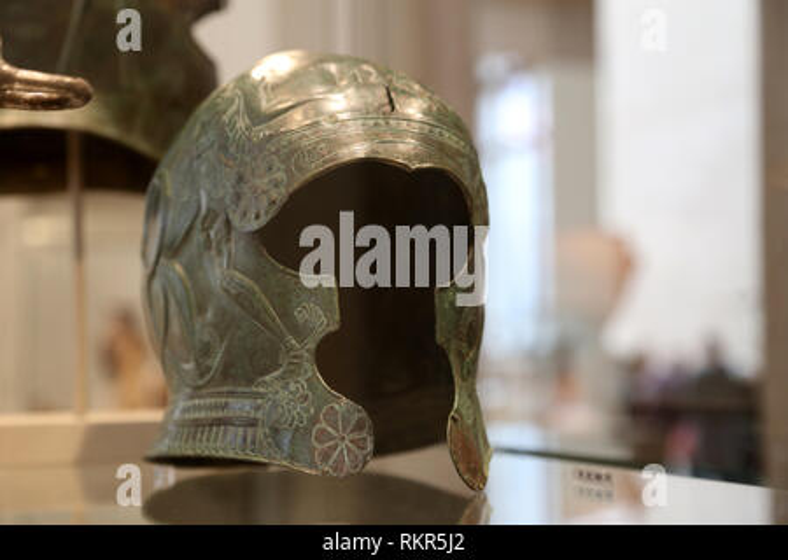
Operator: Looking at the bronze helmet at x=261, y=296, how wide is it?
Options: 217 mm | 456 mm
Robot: 217 mm
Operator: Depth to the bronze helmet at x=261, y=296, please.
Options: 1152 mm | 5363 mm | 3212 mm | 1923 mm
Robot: 1152 mm
